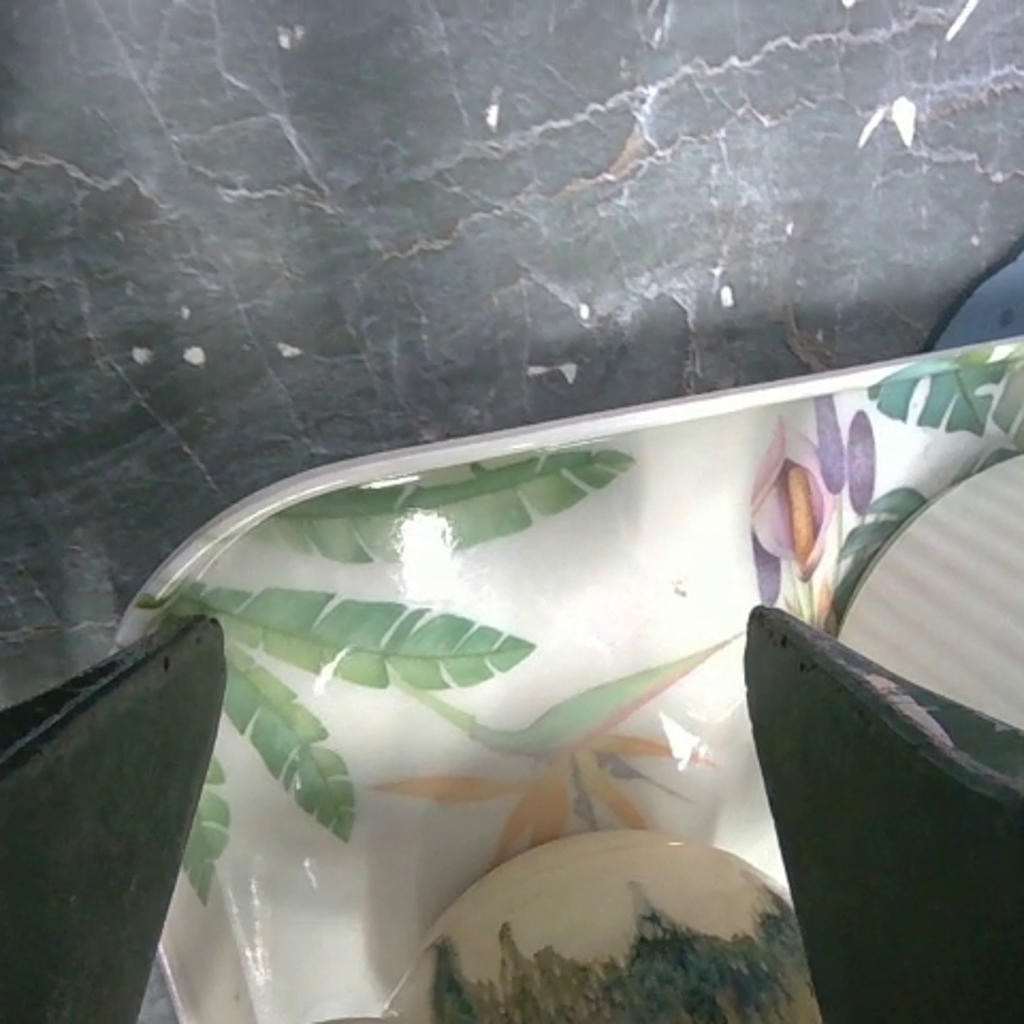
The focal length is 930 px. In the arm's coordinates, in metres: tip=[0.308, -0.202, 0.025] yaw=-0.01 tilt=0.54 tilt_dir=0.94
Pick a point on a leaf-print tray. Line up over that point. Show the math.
Leaf-print tray: at (481, 596)
Going straight down, the gripper lands at: (442, 578)
Gap right in the image ≈ 0.007 m
Gap up in the image ≈ -0.005 m
Image right, in the arm's axes = (cos(yaw), sin(yaw)) = (cos(-0.01), sin(-0.01)) = (1.000, -0.010)
Image up, in the arm's axes = (-sin(yaw), cos(yaw)) = (0.010, 1.000)
Move = gap right × image right + gap up × image up = 0.007 × (1.000, -0.010) + (-0.005) × (0.010, 1.000) = (0.007, -0.005) m
Goal = tip + move = (0.308, -0.202) + (0.007, -0.005) = (0.315, -0.207) m
Distance to move = √(0.007² + (-0.005)²) = 0.009 m
Lined up already (within 0.02 m)? 0.009 < 0.02, so yes
